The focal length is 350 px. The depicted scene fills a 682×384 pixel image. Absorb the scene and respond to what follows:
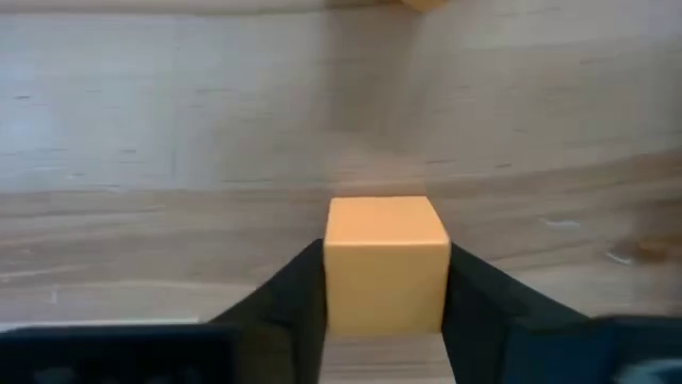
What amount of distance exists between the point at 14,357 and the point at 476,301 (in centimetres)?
7.1

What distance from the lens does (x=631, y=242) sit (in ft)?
0.370

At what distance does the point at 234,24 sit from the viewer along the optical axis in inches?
3.79

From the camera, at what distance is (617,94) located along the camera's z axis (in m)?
0.097

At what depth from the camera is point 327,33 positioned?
0.314ft

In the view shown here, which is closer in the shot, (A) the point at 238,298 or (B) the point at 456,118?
(B) the point at 456,118

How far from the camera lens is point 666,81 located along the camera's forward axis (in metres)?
0.095

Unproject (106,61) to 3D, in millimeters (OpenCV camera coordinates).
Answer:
(-72, -39, 101)

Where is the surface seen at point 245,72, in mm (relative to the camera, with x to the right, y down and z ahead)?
(-30, -35, 101)

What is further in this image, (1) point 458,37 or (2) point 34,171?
(2) point 34,171

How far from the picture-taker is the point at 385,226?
92 millimetres

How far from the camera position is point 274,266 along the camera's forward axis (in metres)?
0.124

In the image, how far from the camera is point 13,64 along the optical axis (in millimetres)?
103

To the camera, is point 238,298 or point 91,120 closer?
point 91,120

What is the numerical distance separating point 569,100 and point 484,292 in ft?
0.215

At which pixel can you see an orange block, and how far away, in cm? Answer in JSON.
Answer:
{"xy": [384, 261], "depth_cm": 8.5}

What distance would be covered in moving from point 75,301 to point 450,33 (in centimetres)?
16.5

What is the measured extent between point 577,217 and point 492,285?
59 mm
